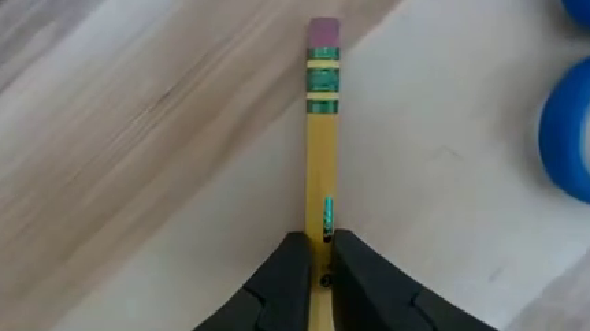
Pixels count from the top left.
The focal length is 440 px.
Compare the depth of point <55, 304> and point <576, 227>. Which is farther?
The more distant is point <576, 227>.

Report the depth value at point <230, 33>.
Roughly 8.8 centimeters from the viewpoint.

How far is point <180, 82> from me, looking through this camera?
Around 8.8 centimeters.

